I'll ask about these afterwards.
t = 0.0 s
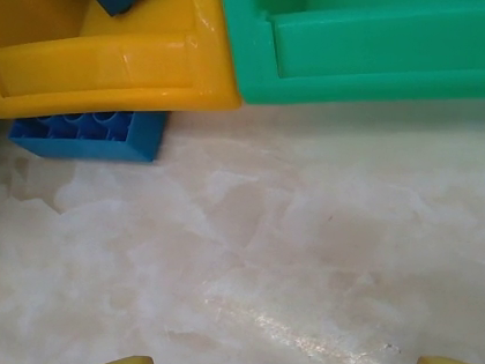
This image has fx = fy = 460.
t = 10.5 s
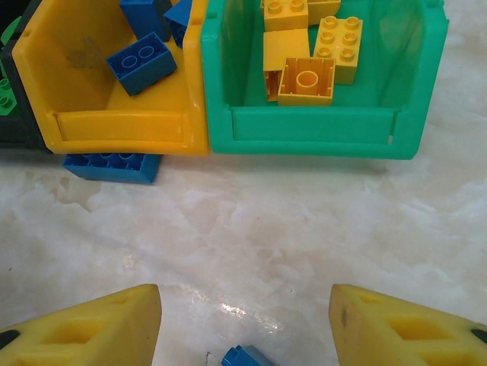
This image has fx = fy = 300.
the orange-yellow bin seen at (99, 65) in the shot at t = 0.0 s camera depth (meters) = 0.171
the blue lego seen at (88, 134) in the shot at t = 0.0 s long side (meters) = 0.068
